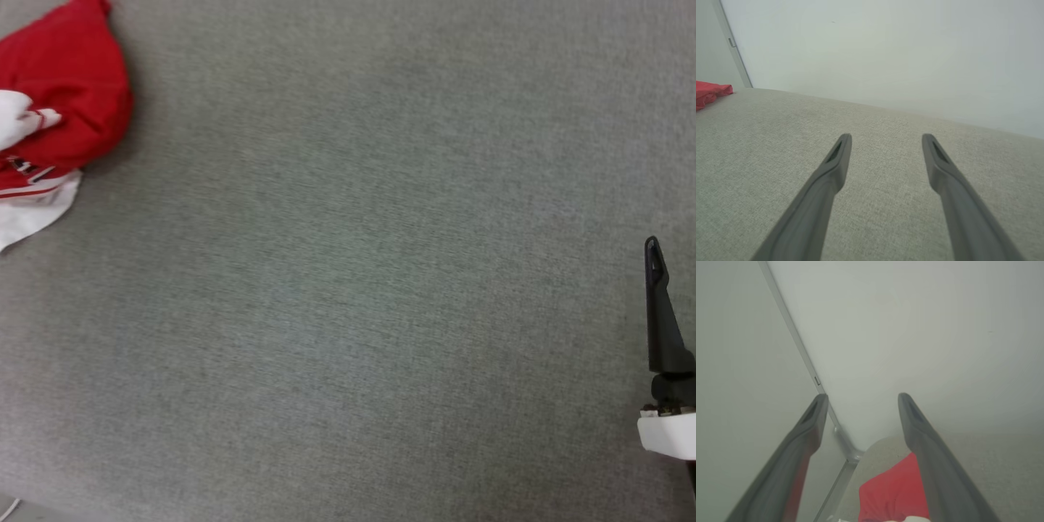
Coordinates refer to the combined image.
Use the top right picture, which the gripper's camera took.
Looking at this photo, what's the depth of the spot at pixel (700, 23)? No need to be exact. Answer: 70 cm
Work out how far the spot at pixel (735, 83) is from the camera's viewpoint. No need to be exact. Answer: 85 cm
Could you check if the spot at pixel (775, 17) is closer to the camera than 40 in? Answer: Yes
